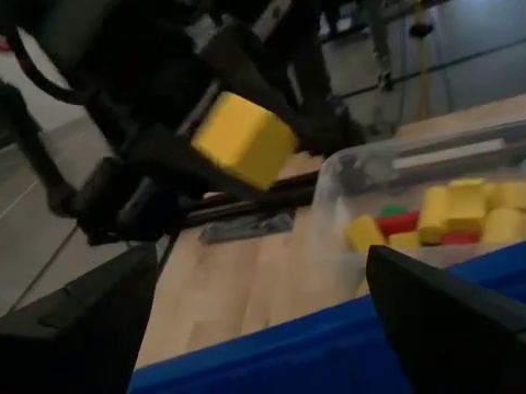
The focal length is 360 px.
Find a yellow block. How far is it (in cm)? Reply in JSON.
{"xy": [243, 138], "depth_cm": 15.5}
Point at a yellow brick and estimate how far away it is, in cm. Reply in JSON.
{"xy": [365, 235], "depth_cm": 43.5}
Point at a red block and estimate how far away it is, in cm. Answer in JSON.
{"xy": [399, 223], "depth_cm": 42.6}
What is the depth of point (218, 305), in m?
0.57
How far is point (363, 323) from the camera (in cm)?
21.9
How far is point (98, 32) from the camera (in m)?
0.17
